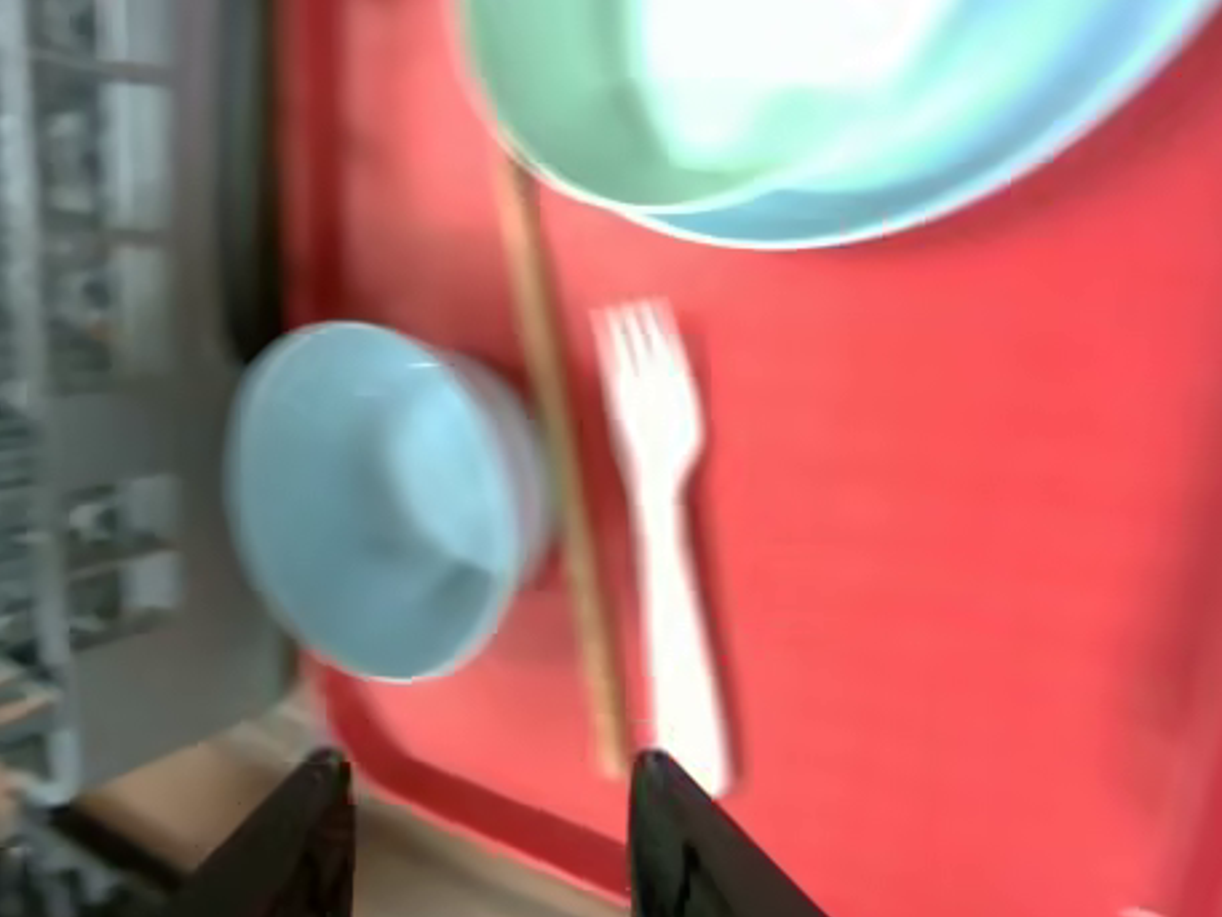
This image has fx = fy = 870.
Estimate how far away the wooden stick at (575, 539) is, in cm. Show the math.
Physical span ≈ 21.1 cm
Edges: (510, 158), (616, 777)
Span in pixels = √((616 - 510)² + (777 - 158)²) = 628 px
Distance from the camera = focal length × physical span / span in pixels = 870 × 21.1 / 628 = 29.2 cm
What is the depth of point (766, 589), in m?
0.261
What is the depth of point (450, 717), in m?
0.344
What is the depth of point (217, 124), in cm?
30.6
